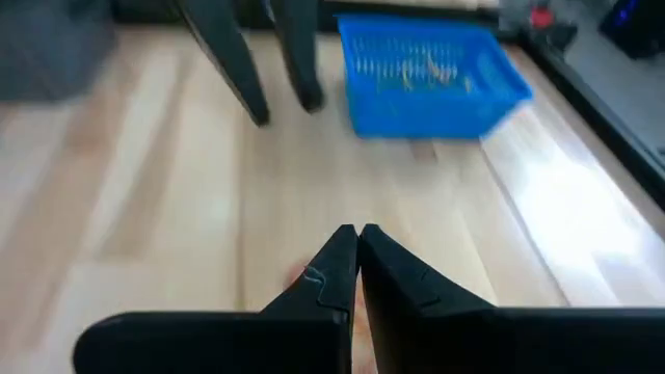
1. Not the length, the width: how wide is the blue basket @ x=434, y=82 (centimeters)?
15.2 cm
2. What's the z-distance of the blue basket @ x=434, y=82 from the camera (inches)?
14.1 in
